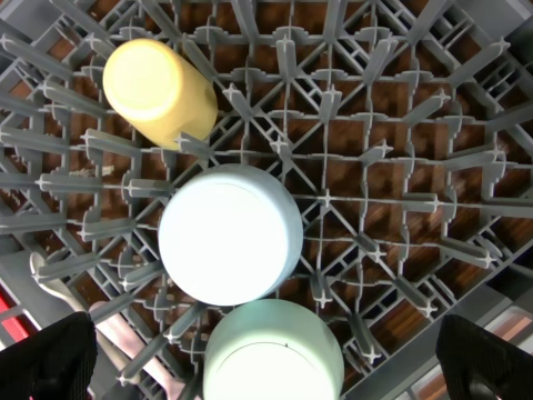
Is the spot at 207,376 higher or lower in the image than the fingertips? Lower
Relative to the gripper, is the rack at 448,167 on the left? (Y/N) N
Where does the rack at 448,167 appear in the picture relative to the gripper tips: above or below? Above
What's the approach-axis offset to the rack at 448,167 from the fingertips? About 23.5 centimetres
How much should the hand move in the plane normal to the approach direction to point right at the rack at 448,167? Right 16.2 centimetres and down 3.7 centimetres
